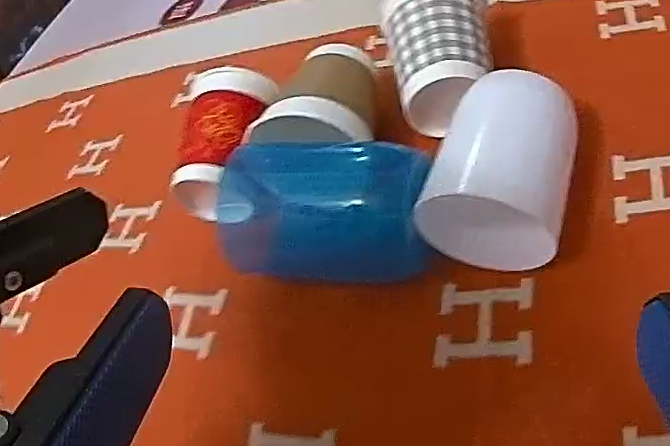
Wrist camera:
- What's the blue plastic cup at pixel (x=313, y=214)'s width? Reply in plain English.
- About 7.2 cm, judging by the image.
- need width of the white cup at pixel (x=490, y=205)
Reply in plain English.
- Maybe 6.4 cm.
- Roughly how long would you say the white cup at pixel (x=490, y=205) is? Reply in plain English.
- I make the white cup at pixel (x=490, y=205) about 10.3 cm.
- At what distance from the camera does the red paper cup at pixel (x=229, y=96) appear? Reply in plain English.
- 37.5 cm from the camera.
